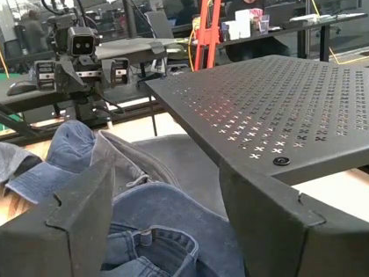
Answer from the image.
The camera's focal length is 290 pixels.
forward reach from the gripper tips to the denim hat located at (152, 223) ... 6.5in
